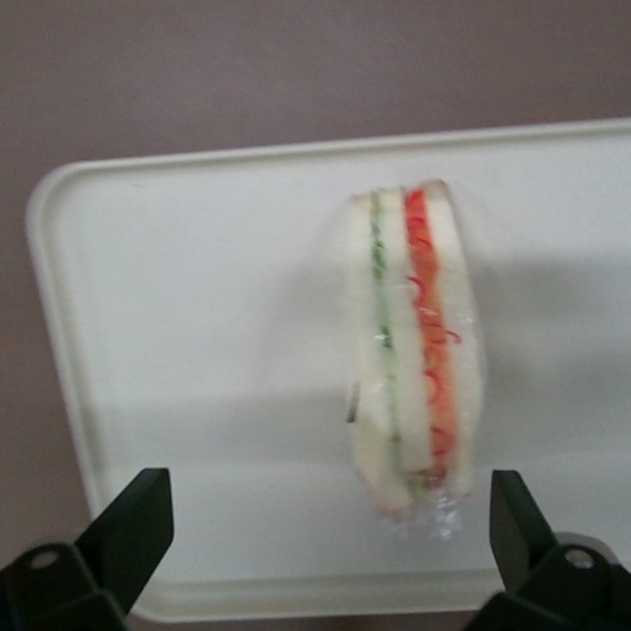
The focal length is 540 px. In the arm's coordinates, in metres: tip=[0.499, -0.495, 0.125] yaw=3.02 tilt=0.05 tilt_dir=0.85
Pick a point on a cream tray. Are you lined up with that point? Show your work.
Cream tray: at (205, 312)
Where the gripper would land: (351, 392)
Gap right in the image ≈ -0.080 m
Gap up in the image ≈ 0.022 m
Image right, in the arm's axes = (cos(yaw), sin(yaw)) = (cos(3.02), sin(3.02)) = (-0.993, 0.121)
Image up, in the arm's axes = (-sin(yaw), cos(yaw)) = (-0.121, -0.993)
Move = gap right × image right + gap up × image up = -0.080 × (-0.993, 0.121) + 0.022 × (-0.121, -0.993) = (0.077, -0.032) m
Goal = tip + move = (0.499, -0.495) + (0.077, -0.032) = (0.576, -0.527) m
Length of the move = √(0.077² + (-0.032)²) = 0.083 m
Lined up (within 0.02 m)? 0.083 ≥ 0.02, so no
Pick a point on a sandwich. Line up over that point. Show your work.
Sandwich: at (414, 346)
Where the gripper would land: (351, 392)
Gap right in the image ≈ 0.027 m
Gap up in the image ≈ 0.020 m
Image right, in the arm's axes = (cos(yaw), sin(yaw)) = (cos(3.02), sin(3.02)) = (-0.993, 0.121)
Image up, in the arm's axes = (-sin(yaw), cos(yaw)) = (-0.121, -0.993)
Move = gap right × image right + gap up × image up = 0.027 × (-0.993, 0.121) + 0.020 × (-0.121, -0.993) = (-0.029, -0.017) m
Goal = tip + move = (0.499, -0.495) + (-0.029, -0.017) = (0.470, -0.512) m
Length of the move = √((-0.029)² + (-0.017)²) = 0.034 m
Lined up already (within 0.02 m)? 0.034 ≥ 0.02, so no
